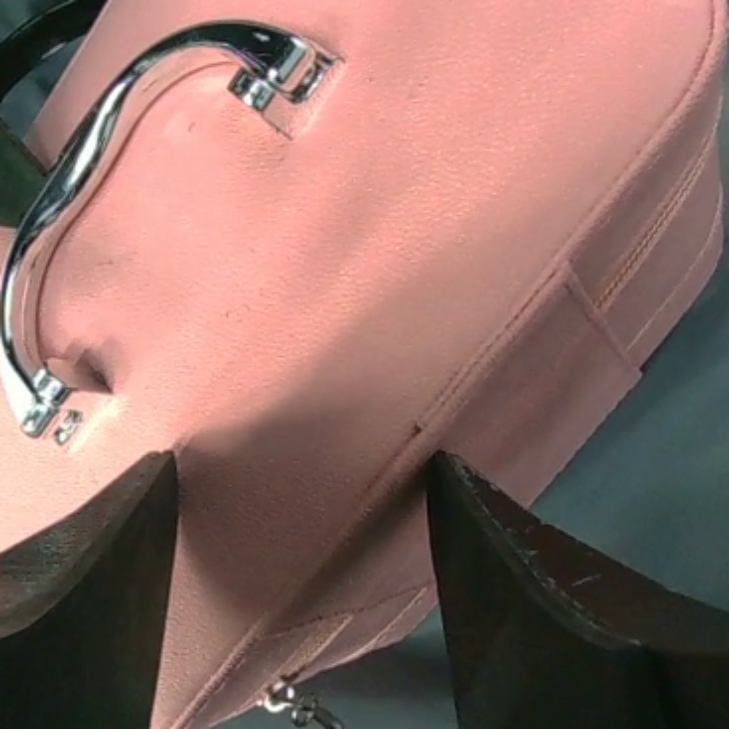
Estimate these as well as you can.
right or left: where does the chrome handle near x=285, y=64 have to go to get to the pink case near x=451, y=259? Right.
Which direction on screen, down or up, brings the pink case near x=451, y=259 to the chrome handle near x=285, y=64? Up.
